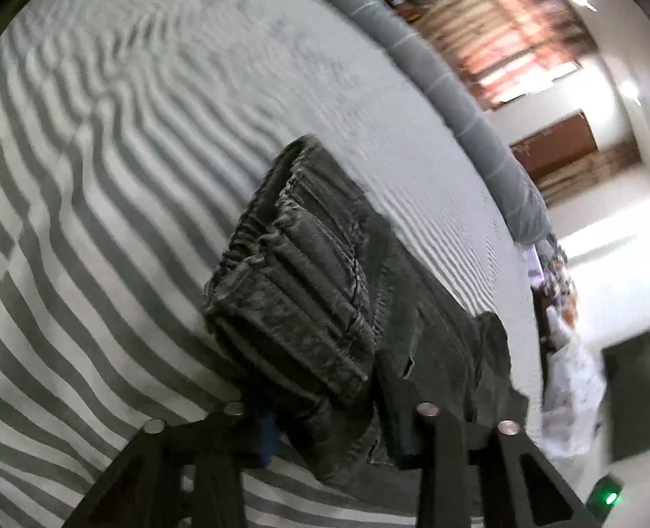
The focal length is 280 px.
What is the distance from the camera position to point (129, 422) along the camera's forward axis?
7.0 centimetres

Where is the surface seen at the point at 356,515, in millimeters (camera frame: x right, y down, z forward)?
(18, 152, 115)

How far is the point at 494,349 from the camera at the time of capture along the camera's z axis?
29.4 cm

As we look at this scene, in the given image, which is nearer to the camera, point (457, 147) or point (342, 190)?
point (342, 190)

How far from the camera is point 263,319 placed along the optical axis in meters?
0.08

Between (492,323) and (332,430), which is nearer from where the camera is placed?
(332,430)

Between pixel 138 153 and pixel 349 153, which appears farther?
pixel 349 153

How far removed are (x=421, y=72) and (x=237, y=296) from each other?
98.3 centimetres

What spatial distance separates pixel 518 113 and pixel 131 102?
12.341 feet

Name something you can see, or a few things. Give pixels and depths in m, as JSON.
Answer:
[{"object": "bunched waistband", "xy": [293, 294], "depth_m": 0.084}]

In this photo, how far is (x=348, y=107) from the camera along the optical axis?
0.898 ft

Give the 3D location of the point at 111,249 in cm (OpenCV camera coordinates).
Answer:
(-8.5, -0.8, 8.6)

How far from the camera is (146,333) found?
87mm

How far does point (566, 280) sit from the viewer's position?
1.63 metres

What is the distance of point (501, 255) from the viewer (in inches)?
24.10

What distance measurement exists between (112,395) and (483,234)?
0.59 meters

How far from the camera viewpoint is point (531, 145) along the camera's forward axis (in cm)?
253.4

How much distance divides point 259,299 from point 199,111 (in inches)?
5.22
